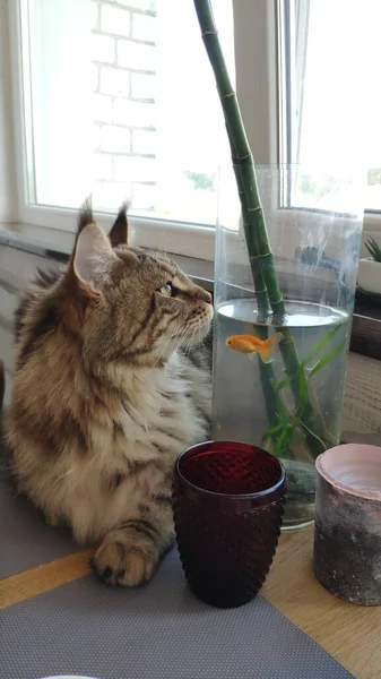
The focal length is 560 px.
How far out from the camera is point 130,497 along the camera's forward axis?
0.80m

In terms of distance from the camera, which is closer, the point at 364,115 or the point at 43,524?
the point at 43,524

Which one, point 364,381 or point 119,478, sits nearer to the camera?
point 119,478

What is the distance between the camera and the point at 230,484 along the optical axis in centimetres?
71

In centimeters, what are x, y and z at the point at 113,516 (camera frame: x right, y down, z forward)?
(-11, 25, 79)

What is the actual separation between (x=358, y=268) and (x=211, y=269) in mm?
472

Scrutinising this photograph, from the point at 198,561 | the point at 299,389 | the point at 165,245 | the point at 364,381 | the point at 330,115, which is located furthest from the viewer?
the point at 165,245

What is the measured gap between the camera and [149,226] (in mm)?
1760

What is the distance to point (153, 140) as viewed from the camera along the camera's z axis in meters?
1.85

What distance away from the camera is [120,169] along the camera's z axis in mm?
2012

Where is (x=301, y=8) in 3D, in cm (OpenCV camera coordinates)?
(23, -70, 118)

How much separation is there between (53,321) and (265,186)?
14.6 inches

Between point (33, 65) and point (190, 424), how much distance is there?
1.99 meters

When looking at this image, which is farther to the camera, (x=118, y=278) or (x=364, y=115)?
(x=364, y=115)

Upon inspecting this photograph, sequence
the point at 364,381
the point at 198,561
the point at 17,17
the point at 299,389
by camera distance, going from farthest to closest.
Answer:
the point at 17,17, the point at 364,381, the point at 299,389, the point at 198,561

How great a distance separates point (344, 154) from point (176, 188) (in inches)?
36.6

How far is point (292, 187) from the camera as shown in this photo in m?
0.80

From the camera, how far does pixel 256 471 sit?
0.69m

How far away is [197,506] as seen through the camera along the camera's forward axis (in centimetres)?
60

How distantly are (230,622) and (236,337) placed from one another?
35 centimetres

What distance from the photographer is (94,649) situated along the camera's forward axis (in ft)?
1.85

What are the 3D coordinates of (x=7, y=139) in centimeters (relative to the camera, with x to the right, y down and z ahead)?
(-79, -86, 240)

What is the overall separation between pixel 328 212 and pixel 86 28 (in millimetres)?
1673
